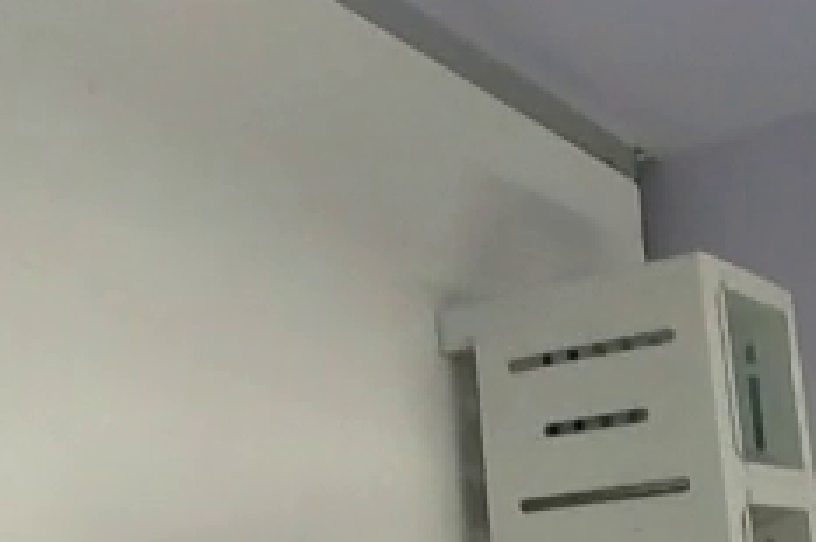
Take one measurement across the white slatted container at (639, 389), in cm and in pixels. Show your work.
Actual size ≈ 14.7 cm
Opposite edges: (487, 502), (810, 461)
Apparent size = √((810 − 487)² + (502 − 461)²) = 326 px
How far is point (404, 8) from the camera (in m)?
0.659
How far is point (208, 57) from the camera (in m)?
0.526
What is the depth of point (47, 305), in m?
0.444
